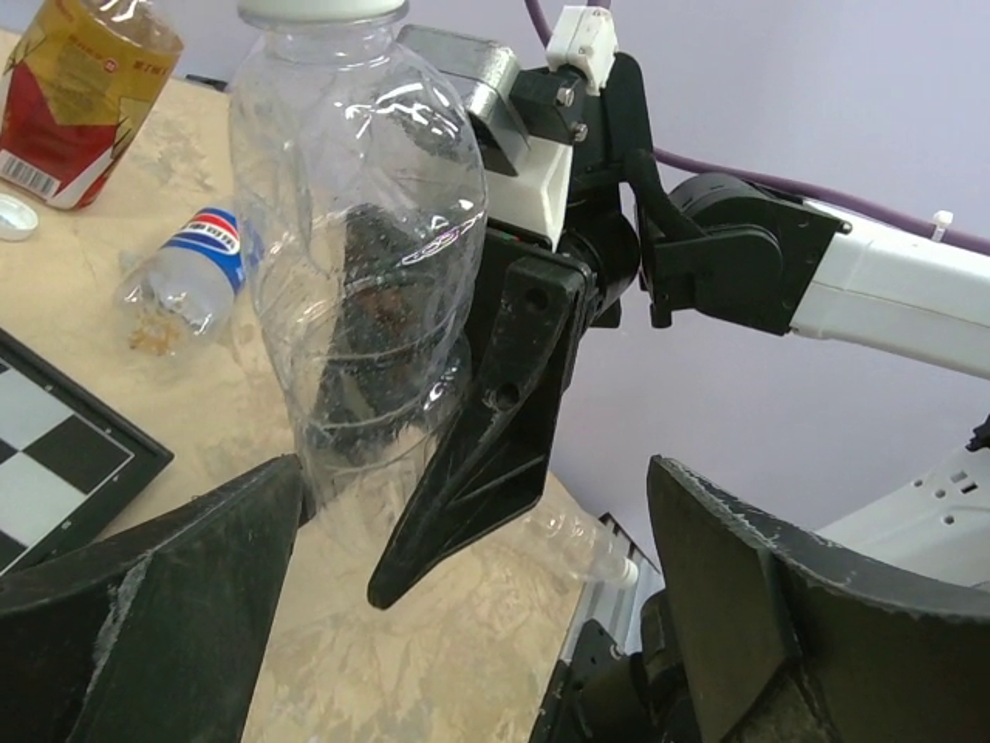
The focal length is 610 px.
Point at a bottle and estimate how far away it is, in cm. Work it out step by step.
Pixel: (356, 263)
Edge pixels: (243, 259), (480, 259)
Apparent span = 480 - 243 = 237 px
Physical span ~ 5.5 cm
Depth = focal length * physical span / apparent span = 610 * 5.5 / 237 = 14.2 cm
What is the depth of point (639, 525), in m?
0.74
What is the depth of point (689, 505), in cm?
11.5
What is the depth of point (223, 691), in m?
0.10
